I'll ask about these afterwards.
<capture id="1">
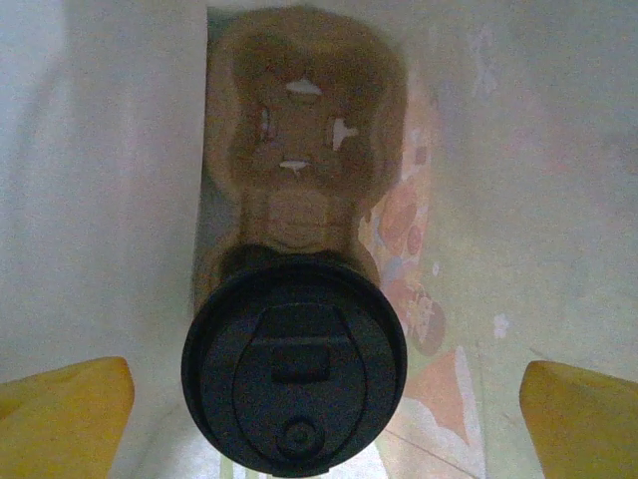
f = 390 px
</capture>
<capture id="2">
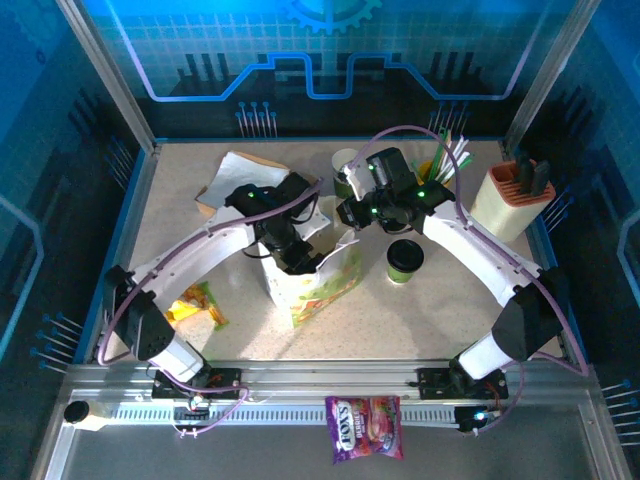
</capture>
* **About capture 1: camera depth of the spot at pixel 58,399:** 7 cm.
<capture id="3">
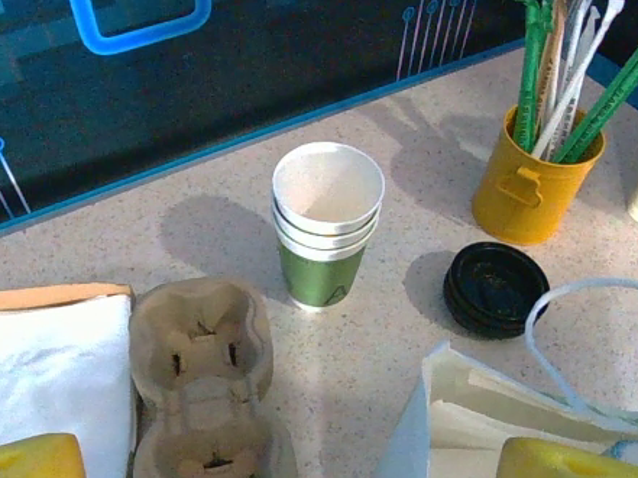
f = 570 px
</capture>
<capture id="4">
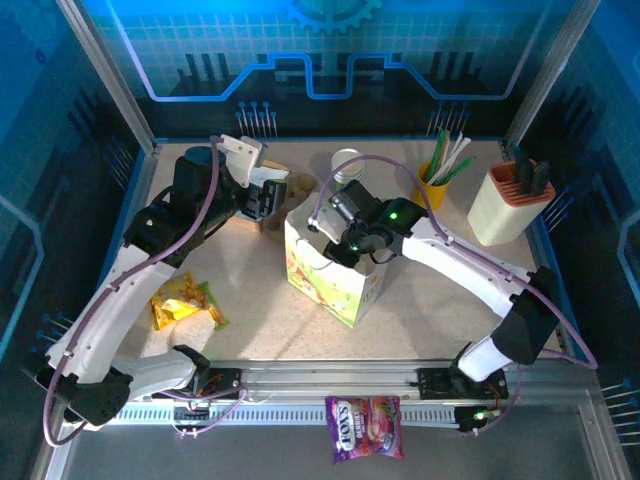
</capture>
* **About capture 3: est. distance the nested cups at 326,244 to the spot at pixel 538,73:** 28 cm.
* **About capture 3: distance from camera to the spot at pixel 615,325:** 54 cm.
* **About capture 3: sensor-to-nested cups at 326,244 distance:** 43 cm.
